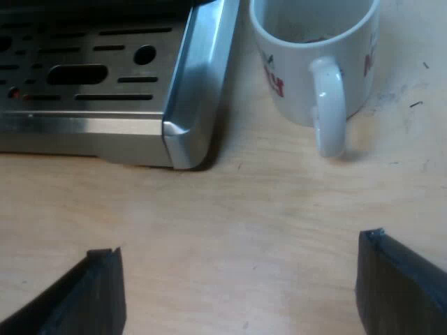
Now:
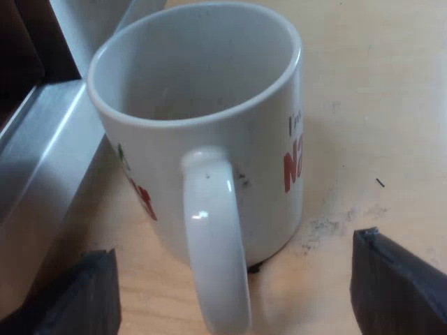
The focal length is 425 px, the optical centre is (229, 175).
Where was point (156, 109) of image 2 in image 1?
[279, 24]
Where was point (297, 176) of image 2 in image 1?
[371, 66]
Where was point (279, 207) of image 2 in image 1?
[359, 86]
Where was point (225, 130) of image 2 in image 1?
[336, 47]
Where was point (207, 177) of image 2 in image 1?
[327, 75]
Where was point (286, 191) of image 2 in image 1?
[364, 76]
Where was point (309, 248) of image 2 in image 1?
[374, 110]
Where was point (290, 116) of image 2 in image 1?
[371, 33]
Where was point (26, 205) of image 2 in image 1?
[208, 90]
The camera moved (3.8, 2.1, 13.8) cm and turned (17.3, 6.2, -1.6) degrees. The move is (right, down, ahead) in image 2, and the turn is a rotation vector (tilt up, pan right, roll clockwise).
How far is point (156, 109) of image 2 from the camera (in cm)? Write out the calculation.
Same point in image 1: (279, 24)
Lens distortion: small
With the camera's turn undone = (279, 24) rotated by (-17.3, -6.2, 1.6) degrees = (233, 160)
Parallax in x = 233 - 156 = 77 px
Pixels from centre = 233 - 229 = 4 px
Depth = (focal length * move right - pixels from centre * move ahead) / parallax = (425 * 3.8 - 4 * 13.8) / 77 = (1615 - 55.2) / 77 = 1559.8 / 77 = 20.3 cm
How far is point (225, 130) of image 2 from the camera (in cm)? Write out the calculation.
Same point in image 1: (336, 47)
Lens distortion: small
With the camera's turn undone = (336, 47) rotated by (-17.3, -6.2, 1.6) degrees = (286, 183)
Parallax in x = 286 - 225 = 61 px
Pixels from centre = 286 - 229 = 57 px
Depth = (focal length * move right - pixels from centre * move ahead) / parallax = (425 * 3.8 - 57 * 13.8) / 61 = (1615 - 786.6) / 61 = 828.4 / 61 = 13.6 cm
